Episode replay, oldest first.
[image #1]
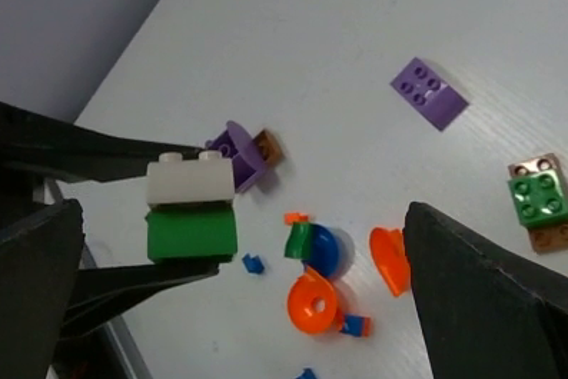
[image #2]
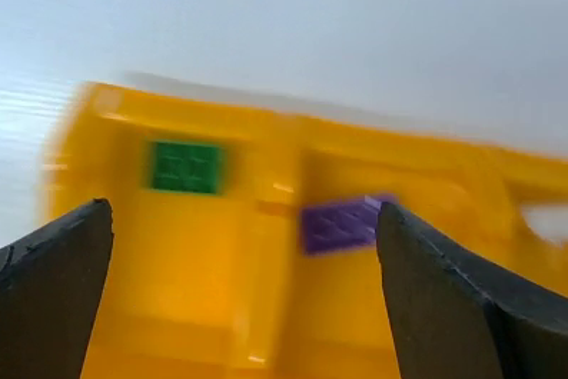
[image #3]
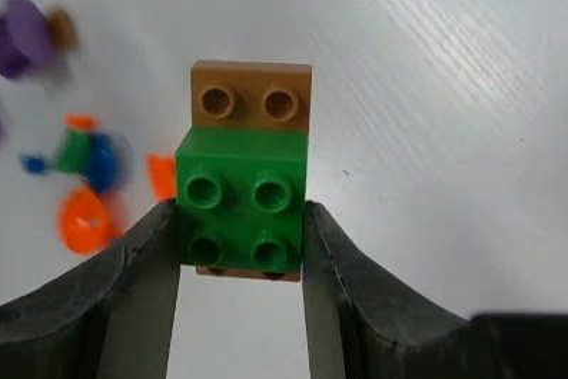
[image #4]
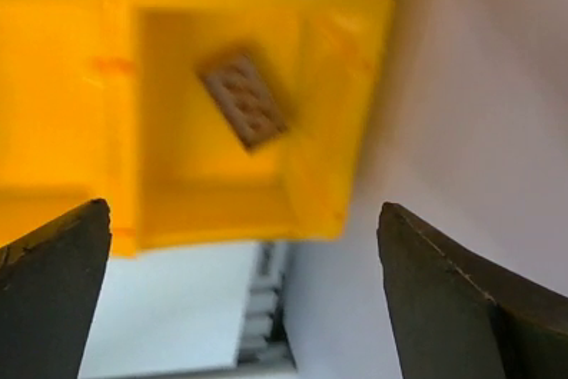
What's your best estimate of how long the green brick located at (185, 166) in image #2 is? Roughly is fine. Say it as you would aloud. Forty-six millimetres
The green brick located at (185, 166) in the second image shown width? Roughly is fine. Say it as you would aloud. Thirty-one millimetres
